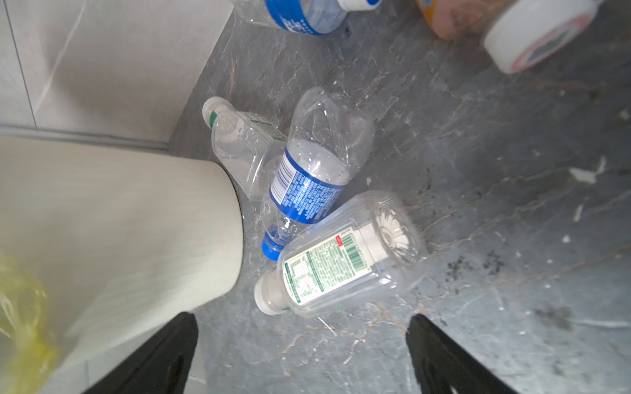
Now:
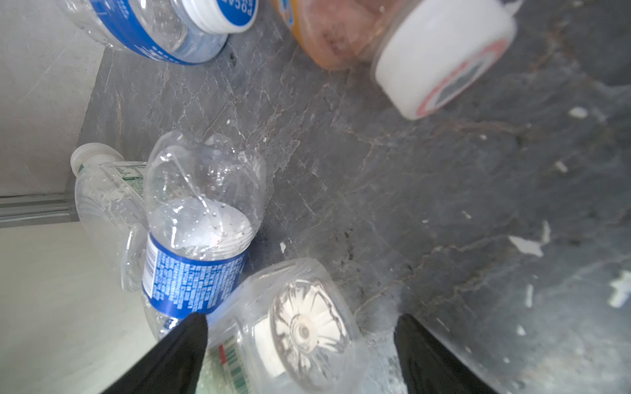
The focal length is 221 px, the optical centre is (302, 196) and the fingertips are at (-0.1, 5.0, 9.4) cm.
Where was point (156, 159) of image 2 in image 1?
[312, 106]
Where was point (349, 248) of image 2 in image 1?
[428, 180]
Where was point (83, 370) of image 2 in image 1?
[199, 257]
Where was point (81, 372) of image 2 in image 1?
[198, 258]
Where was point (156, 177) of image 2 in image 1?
[308, 119]
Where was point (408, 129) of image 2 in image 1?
[497, 87]
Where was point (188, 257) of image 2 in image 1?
[318, 178]
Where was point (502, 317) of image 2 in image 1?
[552, 229]
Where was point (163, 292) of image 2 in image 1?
[292, 201]
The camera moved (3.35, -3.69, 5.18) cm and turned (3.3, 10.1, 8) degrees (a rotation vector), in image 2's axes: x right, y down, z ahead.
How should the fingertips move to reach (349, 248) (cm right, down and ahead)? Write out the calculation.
Same point in image 1: (428, 180)
Lens distortion: small
With the camera's turn undone = (428, 180) rotated by (-3.3, -10.1, -8) degrees = (378, 180)
Shift in y = 180 - 248 = -68 px
Pixels from centre = 180 - 196 = -16 px
Depth = (focal length × move down - pixels from centre × move ahead) / shift = (221 × (-3.69) - (-16) × 5.18) / (-68) = (-815.49 - (-82.88)) / (-68) = -732.61 / (-68) = 10.8 cm
Right of the camera = (x - centre x) × depth / focal length = (349 - 302) × 10.8 / 221 = 2.3 cm
Down from the camera = (y - centre y) × depth / focal length = (248 - 196) × 10.8 / 221 = 2.5 cm
From the fingertips = (right, down, depth) - fingertips = (2.3, 2.5, 10.8) - (-0.1, 5.0, 9.4) = (2.4, -2.5, 1.4) cm
Would the fingertips close on that exact spot? no
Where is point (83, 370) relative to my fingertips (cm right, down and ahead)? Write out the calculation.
Same point in image 1: (199, 257)
Lens distortion: small
With the camera's turn undone = (199, 257) rotated by (-3.3, -10.1, -8) degrees = (156, 297)
Shift in x = 156 - 83 = 73 px
Pixels from centre = 156 - 302 = -146 px
Depth = (focal length × move right - pixels from centre × move ahead) / shift = (221 × 3.35 - (-146) × 5.18) / 73 = (740.35 - (-756.28)) / 73 = 1496.63 / 73 = 20.5 cm
Right of the camera ≈ -20.3 cm
Down from the camera ≈ 15.1 cm
From the fingertips = (right, down, depth) - fingertips = (-20.3, 15.1, 20.5) - (-0.1, 5.0, 9.4) = (-20.2, 10.1, 11.1) cm
Would the fingertips close on that exact spot? no
